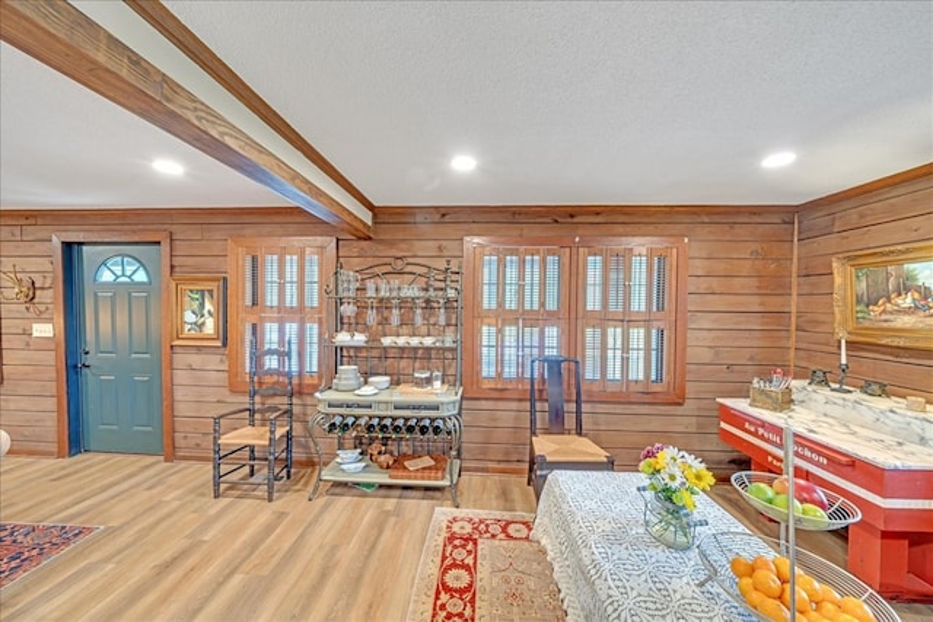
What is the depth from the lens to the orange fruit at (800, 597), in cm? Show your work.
Edges: (781, 598), (809, 598)
Real size across the line of sight ~ 7.4 cm
Size in pixels = 809 - 781 = 28 px
Focal length ~ 390 px
Depth = focal length * real size / size in pixels = 390 * 7.4 / 28 = 103.1 cm
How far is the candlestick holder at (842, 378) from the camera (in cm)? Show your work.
Edges: (841, 363), (841, 393)
Real size across the line of sight ~ 20.2 cm
Size in pixels = 393 - 363 = 30 px
Depth = focal length * real size / size in pixels = 390 * 20.2 / 30 = 262.6 cm
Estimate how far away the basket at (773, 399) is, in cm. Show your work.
Edges: (748, 398), (792, 400)
Real size across the line of sight ~ 31.1 cm
Size in pixels = sqrt((792 - 748)**2 + (400 - 398)**2) = 44 px
Depth = focal length * real size / size in pixels = 390 * 31.1 / 44 = 275.7 cm
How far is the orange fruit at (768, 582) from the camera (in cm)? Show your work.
Edges: (752, 574), (782, 592)
Real size across the line of sight ~ 9.8 cm
Size in pixels = sqrt((782 - 752)**2 + (592 - 574)**2) = 35 px
Depth = focal length * real size / size in pixels = 390 * 9.8 / 35 = 109.2 cm
